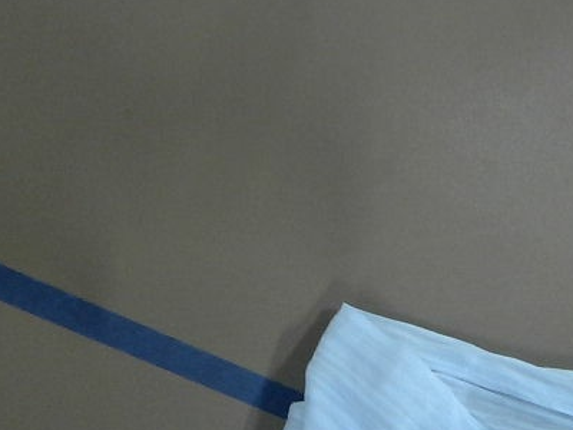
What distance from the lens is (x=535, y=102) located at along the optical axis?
256mm

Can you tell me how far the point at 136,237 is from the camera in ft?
0.724

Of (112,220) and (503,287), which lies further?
(503,287)

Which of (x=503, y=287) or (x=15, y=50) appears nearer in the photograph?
(x=15, y=50)

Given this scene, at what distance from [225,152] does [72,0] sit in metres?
0.070

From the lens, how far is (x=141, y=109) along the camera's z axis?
0.225 metres

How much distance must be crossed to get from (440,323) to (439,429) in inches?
1.42

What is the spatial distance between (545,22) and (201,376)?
0.190 meters

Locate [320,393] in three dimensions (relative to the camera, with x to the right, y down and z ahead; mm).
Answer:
(11, 59, 223)

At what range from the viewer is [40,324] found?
213 mm

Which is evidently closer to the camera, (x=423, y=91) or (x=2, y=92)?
(x=2, y=92)

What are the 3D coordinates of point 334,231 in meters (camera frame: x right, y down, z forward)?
(0.017, 0.006, 0.235)

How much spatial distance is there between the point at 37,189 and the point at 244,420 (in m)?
0.099

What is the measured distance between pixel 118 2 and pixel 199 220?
0.078m

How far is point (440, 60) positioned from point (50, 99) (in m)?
0.139

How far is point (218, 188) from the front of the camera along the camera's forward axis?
22.7 centimetres

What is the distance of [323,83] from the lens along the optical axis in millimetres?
239

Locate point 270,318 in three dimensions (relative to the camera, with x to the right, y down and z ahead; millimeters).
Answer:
(-5, 35, 227)

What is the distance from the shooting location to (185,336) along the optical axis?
0.221 meters

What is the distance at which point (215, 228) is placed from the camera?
22.6 centimetres

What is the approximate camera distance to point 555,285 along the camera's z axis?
0.823 ft
